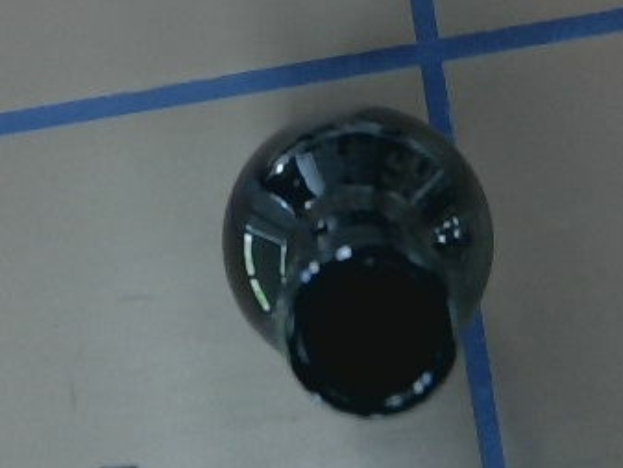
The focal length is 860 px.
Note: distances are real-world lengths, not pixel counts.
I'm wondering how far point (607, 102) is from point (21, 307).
I'd say 10.8 in.
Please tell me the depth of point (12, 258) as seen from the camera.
Close to 15.2 in.
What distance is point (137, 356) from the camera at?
It's 15.3 in away.
